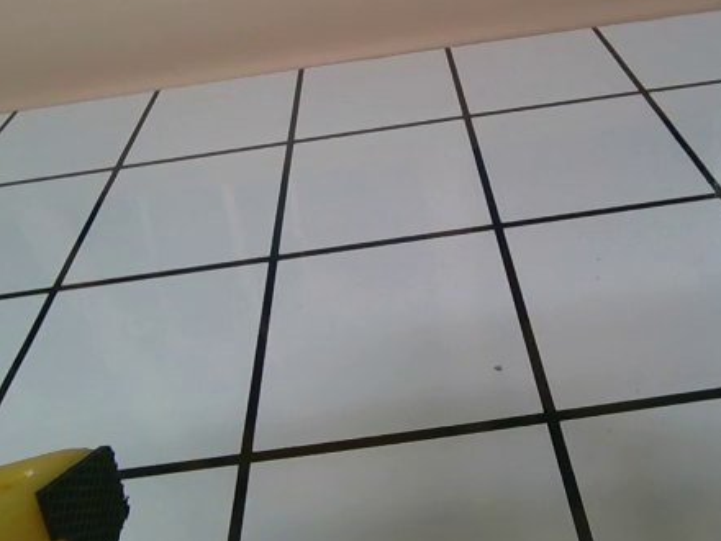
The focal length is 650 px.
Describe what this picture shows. A surface of white tiles with dark grout lines meets a plain beige area at the top, and part of a yellow and black gripper shows at the lower left.
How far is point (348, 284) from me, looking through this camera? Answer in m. Approx. 0.271 m.
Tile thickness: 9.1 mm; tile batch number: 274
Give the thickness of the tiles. 9.1 mm
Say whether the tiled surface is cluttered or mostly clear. The tiled surface is mostly clear, with only a few tiny specks on it.
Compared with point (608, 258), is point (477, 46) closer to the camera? No.
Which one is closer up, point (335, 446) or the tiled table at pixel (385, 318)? Point (335, 446).
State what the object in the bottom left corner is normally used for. Gripping and picking up objects
